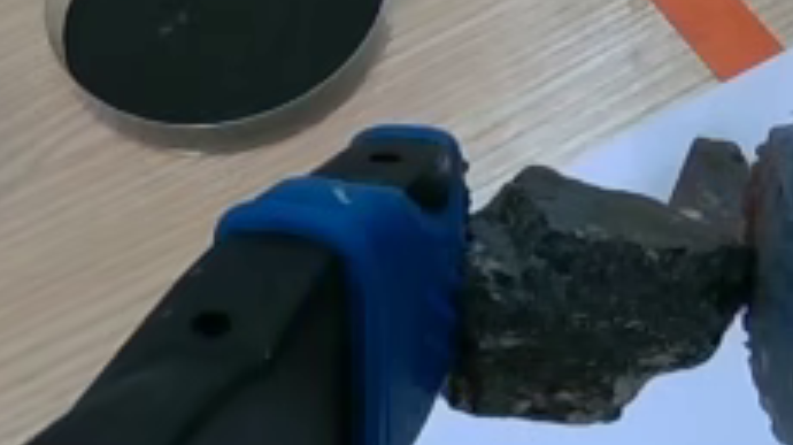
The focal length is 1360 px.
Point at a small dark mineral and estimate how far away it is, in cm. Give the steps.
Pixel: (594, 294)
Endpoints: (468, 286), (727, 324)
Apparent size = √((727 − 468)² + (324 − 286)²) = 262 px
Actual size ≈ 2.8 cm
Depth = focal length × actual size ÷ apparent size = 1360 × 2.8 ÷ 262 = 14.5 cm
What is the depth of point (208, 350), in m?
0.10
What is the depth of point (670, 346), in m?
0.14
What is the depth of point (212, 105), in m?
0.34
